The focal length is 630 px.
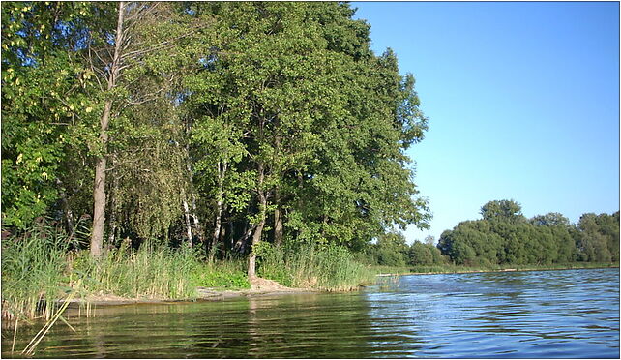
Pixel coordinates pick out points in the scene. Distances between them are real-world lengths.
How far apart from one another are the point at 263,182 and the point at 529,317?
1510 cm

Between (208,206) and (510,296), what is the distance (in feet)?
47.2

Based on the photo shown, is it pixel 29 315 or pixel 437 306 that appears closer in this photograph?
pixel 29 315

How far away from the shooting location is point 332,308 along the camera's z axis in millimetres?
14938

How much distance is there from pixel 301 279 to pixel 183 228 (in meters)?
6.16

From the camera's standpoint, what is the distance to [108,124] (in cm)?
2139

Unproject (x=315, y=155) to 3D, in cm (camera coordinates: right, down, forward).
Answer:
(21, -99, 2523)

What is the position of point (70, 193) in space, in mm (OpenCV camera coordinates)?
(-9442, 513, 24750)

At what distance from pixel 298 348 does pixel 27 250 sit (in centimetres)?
673

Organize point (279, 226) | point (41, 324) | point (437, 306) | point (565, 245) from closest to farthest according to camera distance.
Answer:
point (41, 324) < point (437, 306) < point (279, 226) < point (565, 245)

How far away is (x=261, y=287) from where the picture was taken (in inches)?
945

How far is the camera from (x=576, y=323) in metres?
10.5

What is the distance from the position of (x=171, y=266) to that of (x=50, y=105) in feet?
20.2

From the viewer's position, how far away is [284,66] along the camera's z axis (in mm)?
24688

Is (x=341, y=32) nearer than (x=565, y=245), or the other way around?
(x=341, y=32)

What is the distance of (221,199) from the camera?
2488 cm

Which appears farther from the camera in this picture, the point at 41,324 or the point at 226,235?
the point at 226,235

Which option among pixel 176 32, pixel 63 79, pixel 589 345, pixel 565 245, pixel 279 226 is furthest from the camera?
pixel 565 245

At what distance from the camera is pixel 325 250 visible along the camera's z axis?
27078 millimetres

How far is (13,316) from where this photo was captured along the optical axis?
11.3 metres

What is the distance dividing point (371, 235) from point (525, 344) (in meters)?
21.0

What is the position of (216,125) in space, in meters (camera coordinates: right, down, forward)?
(-3.54, -2.05, 23.67)

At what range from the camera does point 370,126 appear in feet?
91.9
